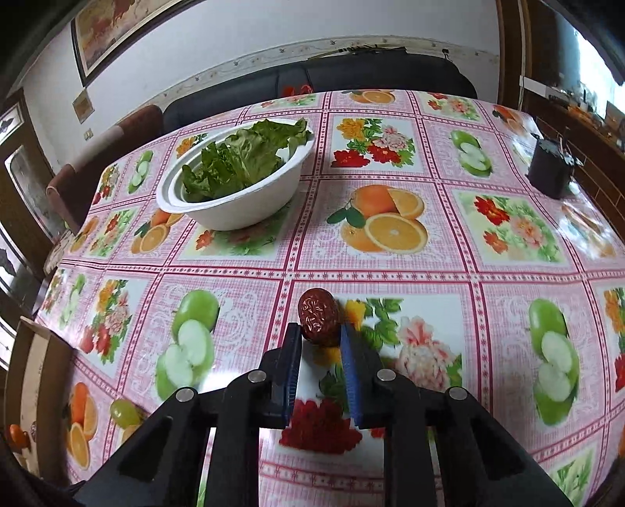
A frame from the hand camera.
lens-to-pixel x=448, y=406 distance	6.2 cm.
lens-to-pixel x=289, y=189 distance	18.3 cm.
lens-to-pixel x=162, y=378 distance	12.6 cm.
